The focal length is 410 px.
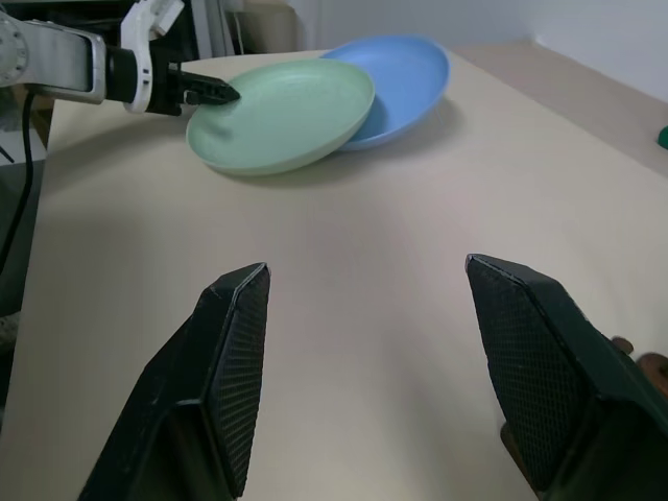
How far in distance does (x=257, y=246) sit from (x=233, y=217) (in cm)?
4.1

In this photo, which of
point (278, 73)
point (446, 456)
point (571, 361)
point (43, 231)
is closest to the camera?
point (571, 361)

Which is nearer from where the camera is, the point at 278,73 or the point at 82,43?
the point at 82,43

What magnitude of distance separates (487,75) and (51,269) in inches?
22.46

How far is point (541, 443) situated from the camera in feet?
0.224

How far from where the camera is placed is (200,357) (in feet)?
0.209

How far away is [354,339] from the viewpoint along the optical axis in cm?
25.0

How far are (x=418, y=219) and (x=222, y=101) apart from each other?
0.257 metres

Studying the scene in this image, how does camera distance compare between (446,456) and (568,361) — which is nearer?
(568,361)

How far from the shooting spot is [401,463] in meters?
0.199

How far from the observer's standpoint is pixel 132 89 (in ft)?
1.272

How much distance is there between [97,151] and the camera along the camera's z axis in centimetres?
39.1

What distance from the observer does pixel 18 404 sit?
22.2cm

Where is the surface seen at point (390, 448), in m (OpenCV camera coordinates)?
(0.030, 0.098, 0.204)

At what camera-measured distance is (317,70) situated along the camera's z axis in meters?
0.480

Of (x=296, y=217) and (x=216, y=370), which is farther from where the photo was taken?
(x=296, y=217)

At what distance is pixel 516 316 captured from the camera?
76 millimetres

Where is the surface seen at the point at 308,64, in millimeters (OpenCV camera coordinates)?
(-25, -219, 482)

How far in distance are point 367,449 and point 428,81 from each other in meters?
0.380

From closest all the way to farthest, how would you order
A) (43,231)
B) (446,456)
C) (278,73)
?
(446,456) → (43,231) → (278,73)

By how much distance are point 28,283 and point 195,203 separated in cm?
13.2

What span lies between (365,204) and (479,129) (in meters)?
0.191

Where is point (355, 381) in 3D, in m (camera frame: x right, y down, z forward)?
(0.014, 0.073, 0.229)
